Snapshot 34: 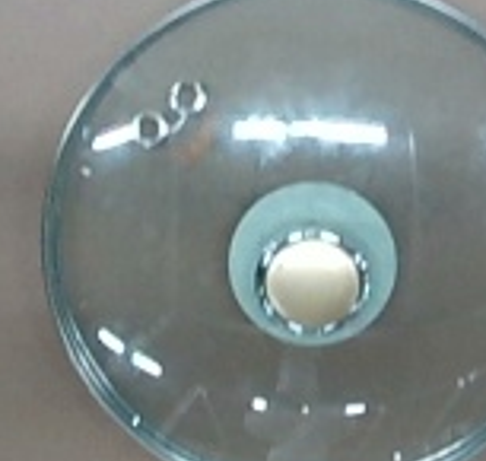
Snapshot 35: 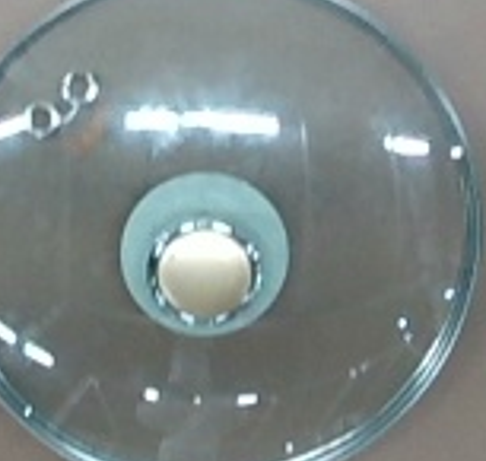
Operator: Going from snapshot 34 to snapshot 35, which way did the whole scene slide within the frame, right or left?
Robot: Left.
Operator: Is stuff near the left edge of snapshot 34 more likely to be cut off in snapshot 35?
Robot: Yes.
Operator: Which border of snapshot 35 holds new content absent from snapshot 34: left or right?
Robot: Right.
